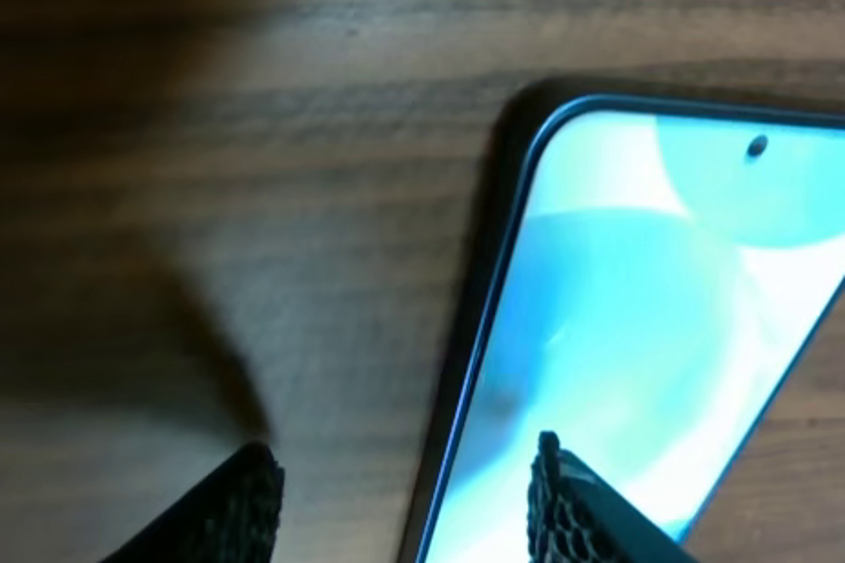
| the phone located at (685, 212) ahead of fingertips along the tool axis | 0.014 meters |
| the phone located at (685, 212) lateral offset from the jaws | Right by 0.043 meters |
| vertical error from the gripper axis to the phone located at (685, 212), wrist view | Up by 0.040 meters |
